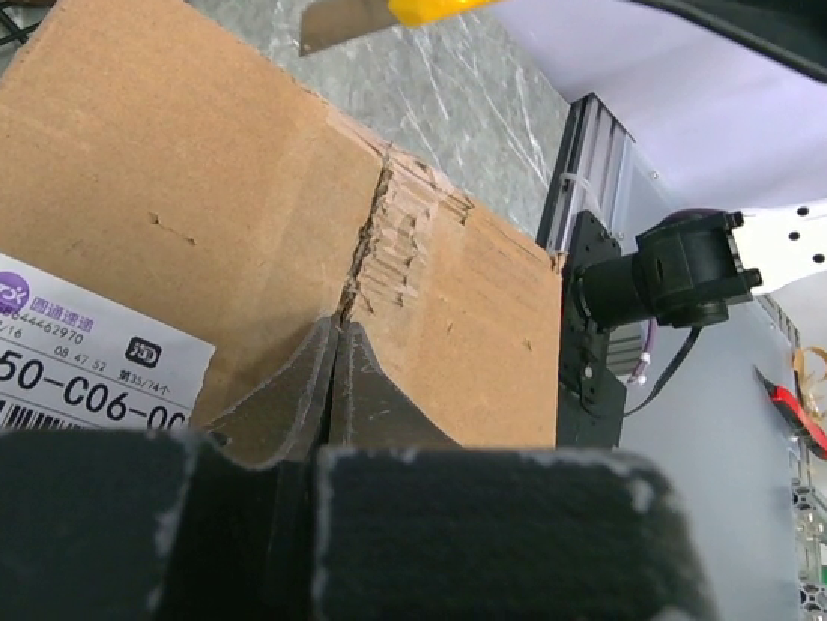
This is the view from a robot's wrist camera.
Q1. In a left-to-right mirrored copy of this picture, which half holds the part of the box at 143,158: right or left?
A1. right

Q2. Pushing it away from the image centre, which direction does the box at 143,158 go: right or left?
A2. left

